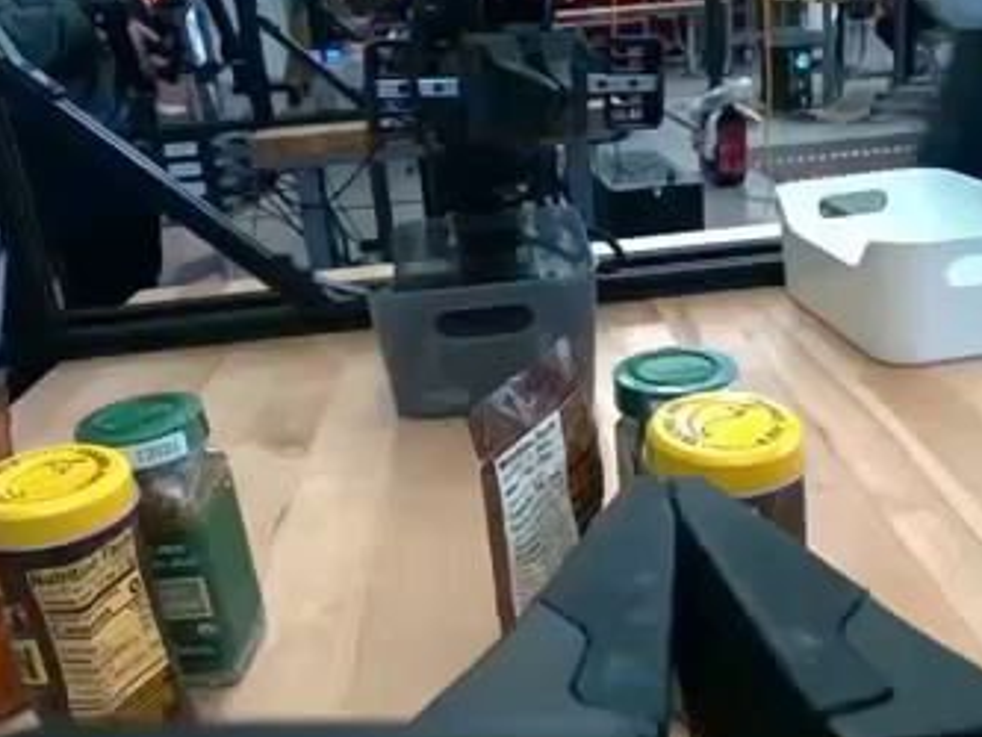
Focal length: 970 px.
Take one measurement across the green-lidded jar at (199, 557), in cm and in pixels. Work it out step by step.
True size ≈ 11.0 cm
Edge pixels: (129, 399), (246, 663)
Apparent size = √((246 − 129)² + (663 − 399)²) = 289 px
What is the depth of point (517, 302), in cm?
54.6
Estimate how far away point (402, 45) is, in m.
0.547
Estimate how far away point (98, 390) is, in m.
0.678
